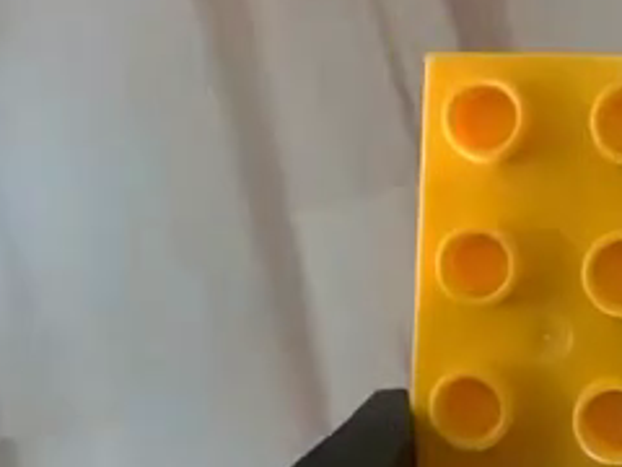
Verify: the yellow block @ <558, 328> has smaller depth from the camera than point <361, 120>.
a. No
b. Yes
b. Yes
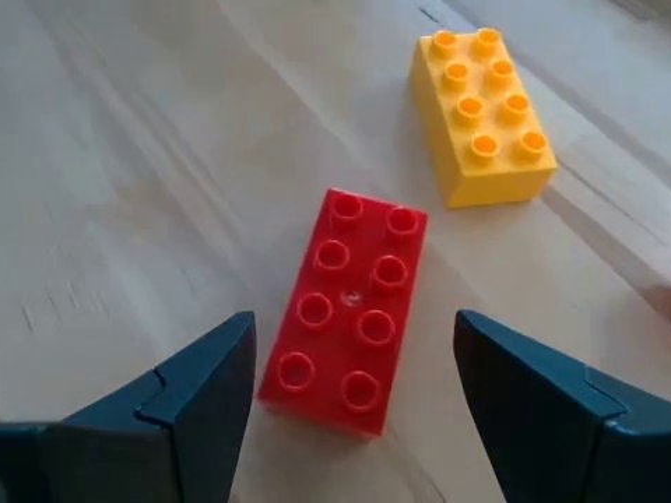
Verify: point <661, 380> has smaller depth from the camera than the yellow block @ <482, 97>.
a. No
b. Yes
b. Yes
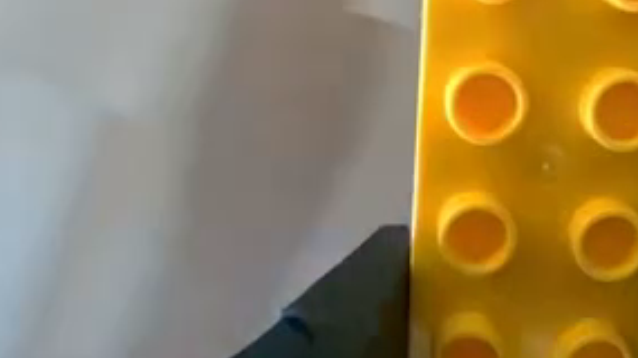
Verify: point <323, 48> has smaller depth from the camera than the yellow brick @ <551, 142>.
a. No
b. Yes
a. No
